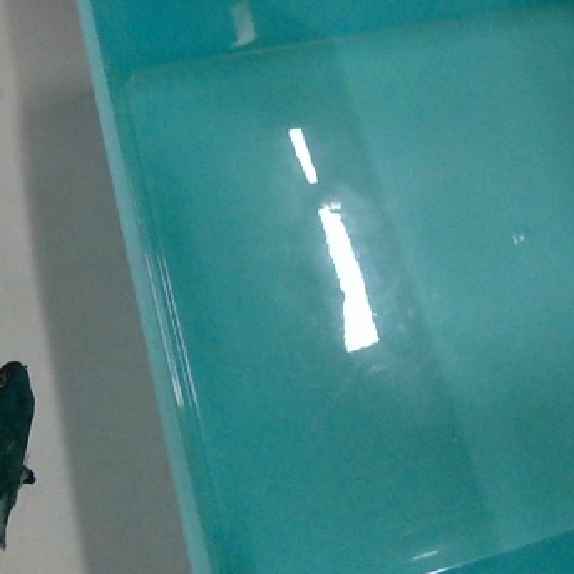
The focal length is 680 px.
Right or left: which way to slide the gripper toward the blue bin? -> right
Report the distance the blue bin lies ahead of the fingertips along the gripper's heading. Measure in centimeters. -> about 21.7cm
